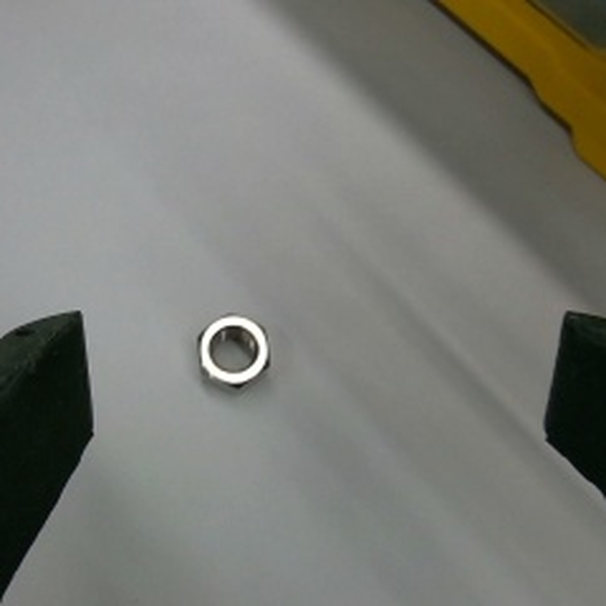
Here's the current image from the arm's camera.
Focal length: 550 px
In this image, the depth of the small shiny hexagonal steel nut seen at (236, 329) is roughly 0.171 metres.
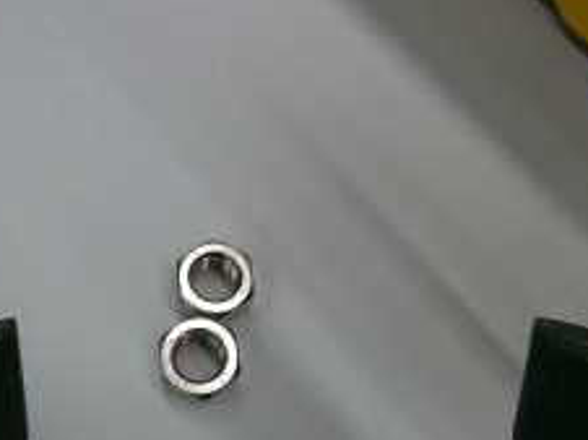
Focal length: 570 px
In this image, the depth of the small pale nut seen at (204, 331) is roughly 0.156 metres.
